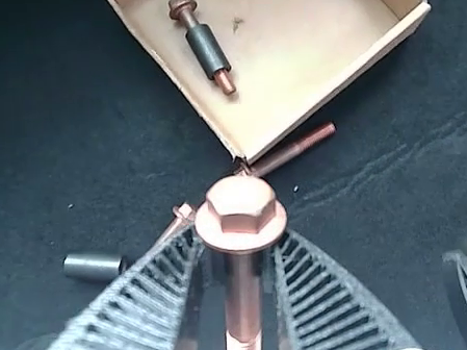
What width must the gripper clear to close on the dark cylindrical metal sleeve seen at (200, 35)? Reply in plain English.
I'd estimate 0.7 inches.
How far is the copper bolt seen at (241, 218) from where the picture was taken? Reply in plain English.
4.5 inches.
How far off is the dark cylindrical metal sleeve seen at (200, 35) from whoever took this picture? Reply in plain English.
12.3 inches from the camera.
Camera-to-cardboard box range? Reply in plain English.
Approximately 12.8 inches.
